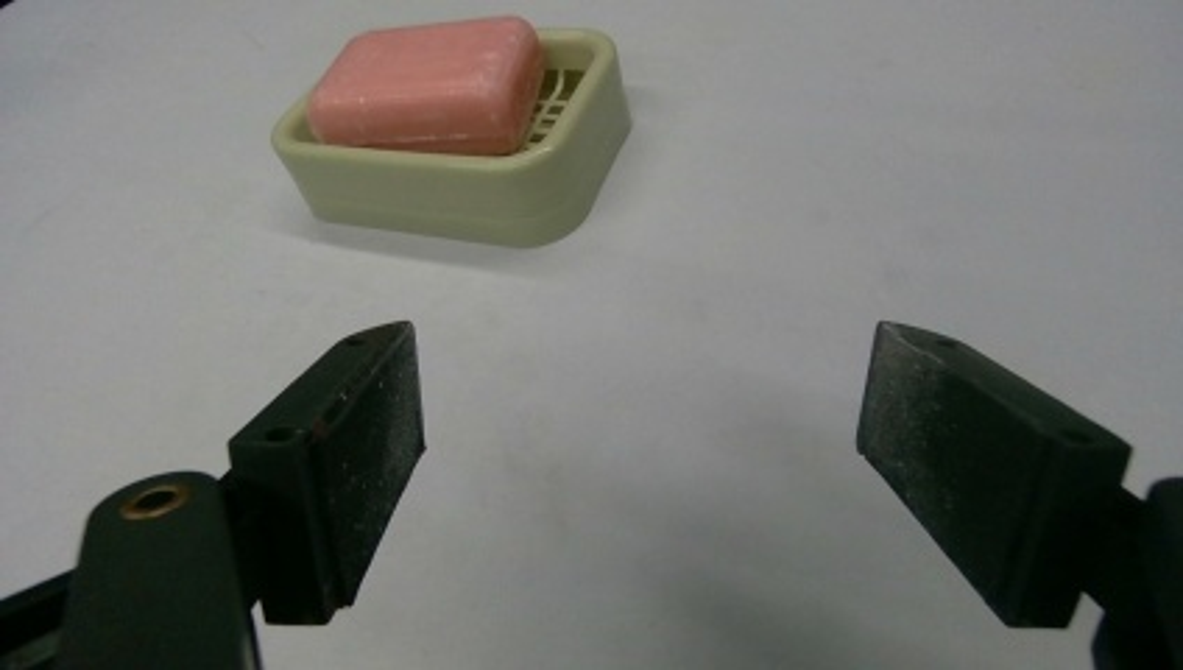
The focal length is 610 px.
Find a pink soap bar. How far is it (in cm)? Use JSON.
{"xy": [428, 87], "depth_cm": 20.2}
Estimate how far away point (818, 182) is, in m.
0.204
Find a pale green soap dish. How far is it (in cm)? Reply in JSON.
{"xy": [511, 202], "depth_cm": 19.6}
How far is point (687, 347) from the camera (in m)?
0.175
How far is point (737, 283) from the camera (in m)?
0.185
